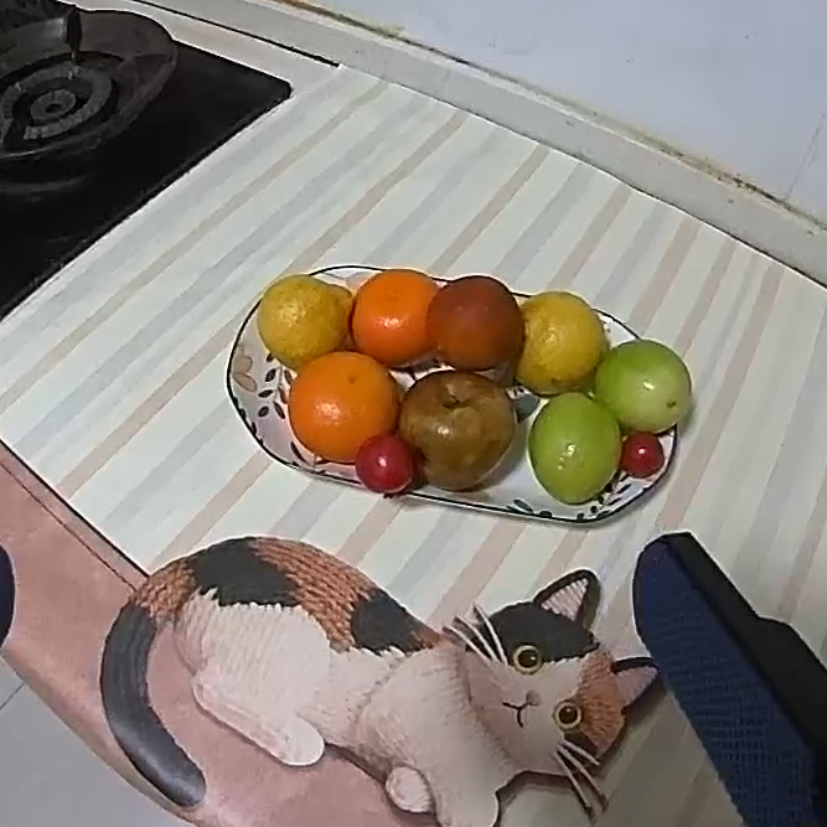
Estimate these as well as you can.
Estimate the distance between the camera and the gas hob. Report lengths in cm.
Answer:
62.8 centimetres.
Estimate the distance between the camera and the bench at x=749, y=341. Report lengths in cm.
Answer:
49.5 centimetres.
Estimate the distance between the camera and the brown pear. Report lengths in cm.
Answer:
38.6 centimetres.
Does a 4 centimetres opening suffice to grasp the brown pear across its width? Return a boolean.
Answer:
False
